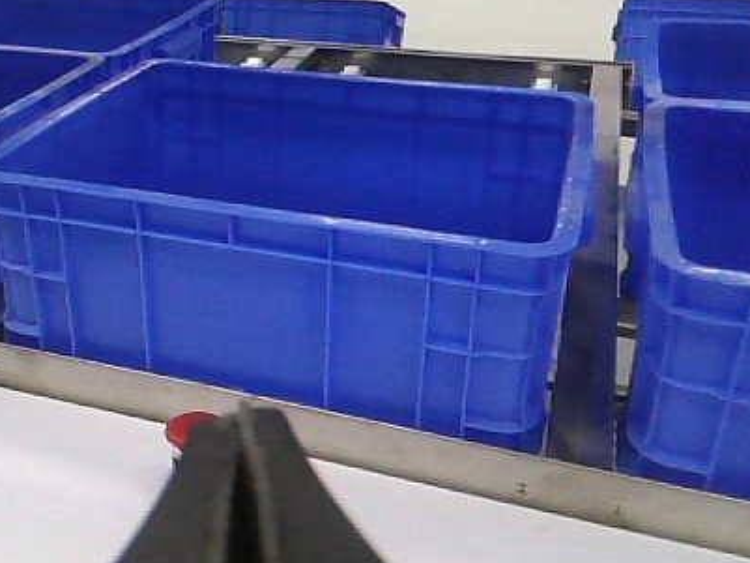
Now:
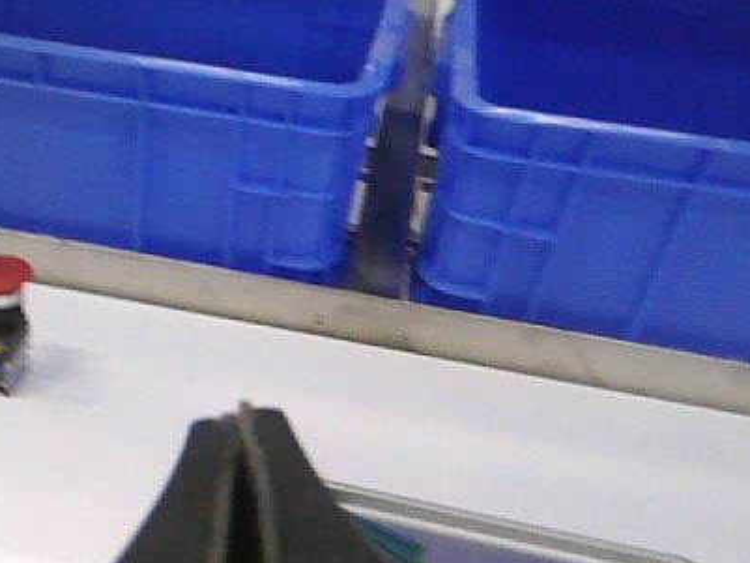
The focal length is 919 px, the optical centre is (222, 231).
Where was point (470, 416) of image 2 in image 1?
out of view
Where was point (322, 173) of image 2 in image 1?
[516, 333]
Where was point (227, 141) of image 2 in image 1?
[418, 300]
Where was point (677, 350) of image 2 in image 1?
out of view
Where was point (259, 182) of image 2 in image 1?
[450, 341]
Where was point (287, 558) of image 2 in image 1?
on the gripper
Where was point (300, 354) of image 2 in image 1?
[499, 523]
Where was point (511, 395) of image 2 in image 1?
out of view
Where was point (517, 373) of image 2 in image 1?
[745, 554]
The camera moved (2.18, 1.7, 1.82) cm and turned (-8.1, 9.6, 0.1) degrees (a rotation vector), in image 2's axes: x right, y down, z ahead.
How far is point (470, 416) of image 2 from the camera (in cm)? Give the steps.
In image 1: out of view, so can't triangulate
Depth by eye ≈ 56.0 cm
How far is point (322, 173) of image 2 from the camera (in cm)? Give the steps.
In image 1: (516, 333)
Lens distortion: small
Corrected for the turn = (516, 333) rotated by (8.1, -9.6, -0.1) degrees = (352, 201)
Disparity in x = 352 − 322 = 30 px
Pixels from centre = 352 − 222 = 130 px
Depth = (focal length × move right − pixels from centre × move ahead) ÷ disparity = (919 × 2.18 − 130 × 1.82) ÷ 30 = (2003.42 − 236.6) ÷ 30 = 1766.82 ÷ 30 = 58.9 cm
